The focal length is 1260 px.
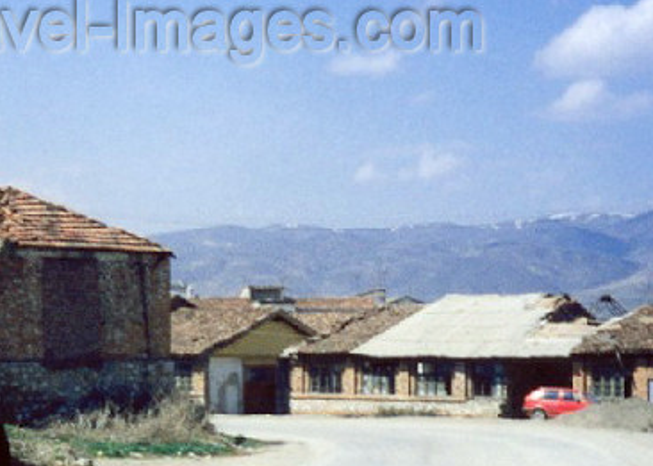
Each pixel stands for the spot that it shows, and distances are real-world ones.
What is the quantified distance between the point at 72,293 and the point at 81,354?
5.27 feet

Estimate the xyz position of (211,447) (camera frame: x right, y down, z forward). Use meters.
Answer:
(-2.80, 5.21, 30.82)

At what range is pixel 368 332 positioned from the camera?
2395 inches

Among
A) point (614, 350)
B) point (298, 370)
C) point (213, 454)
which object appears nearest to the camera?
point (213, 454)

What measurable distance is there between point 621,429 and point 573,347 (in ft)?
31.2

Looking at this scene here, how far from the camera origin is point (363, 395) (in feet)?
190

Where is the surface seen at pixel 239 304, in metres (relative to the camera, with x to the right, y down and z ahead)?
(-4.96, 4.12, 73.10)

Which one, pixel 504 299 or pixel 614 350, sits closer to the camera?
pixel 614 350

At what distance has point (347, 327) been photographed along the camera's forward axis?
62645 millimetres

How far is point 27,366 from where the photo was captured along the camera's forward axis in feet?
105

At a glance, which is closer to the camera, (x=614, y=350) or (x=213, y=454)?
(x=213, y=454)

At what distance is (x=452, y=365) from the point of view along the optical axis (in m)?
55.3

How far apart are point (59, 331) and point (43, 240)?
2.37 meters

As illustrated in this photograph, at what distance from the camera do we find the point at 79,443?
2797 centimetres

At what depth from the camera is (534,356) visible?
52.7 metres

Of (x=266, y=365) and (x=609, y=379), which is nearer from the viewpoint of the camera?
(x=609, y=379)

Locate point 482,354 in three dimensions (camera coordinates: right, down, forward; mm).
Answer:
(6725, 5231, 53997)

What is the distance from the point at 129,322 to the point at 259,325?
26.1 metres

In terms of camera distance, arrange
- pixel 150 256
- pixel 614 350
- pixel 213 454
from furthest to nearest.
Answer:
1. pixel 614 350
2. pixel 150 256
3. pixel 213 454

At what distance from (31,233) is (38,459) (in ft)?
37.4

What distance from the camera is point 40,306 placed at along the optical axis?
32.7m

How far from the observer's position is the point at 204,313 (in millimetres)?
63816

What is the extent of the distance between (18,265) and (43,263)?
82 cm
